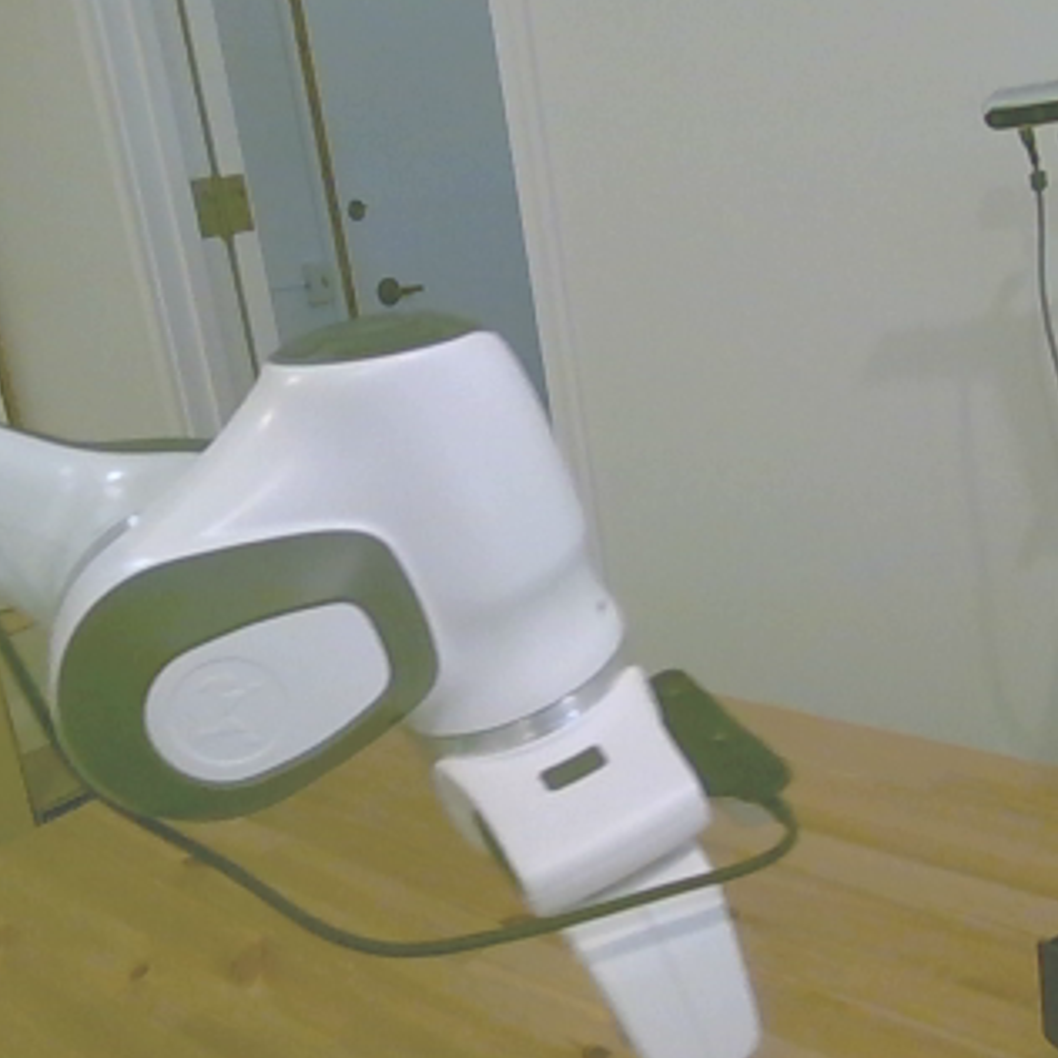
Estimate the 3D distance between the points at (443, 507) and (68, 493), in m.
0.158
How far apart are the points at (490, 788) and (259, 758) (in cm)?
7.9
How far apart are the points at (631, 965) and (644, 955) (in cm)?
0.5
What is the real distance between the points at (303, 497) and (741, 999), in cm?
21.0
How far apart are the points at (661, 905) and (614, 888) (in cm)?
1.6
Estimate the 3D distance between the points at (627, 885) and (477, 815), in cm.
5.6
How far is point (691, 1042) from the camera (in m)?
0.414
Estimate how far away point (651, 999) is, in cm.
40.8
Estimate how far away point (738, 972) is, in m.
0.417
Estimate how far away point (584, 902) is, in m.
0.412
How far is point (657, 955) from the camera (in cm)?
40.8
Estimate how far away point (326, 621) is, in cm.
38.3
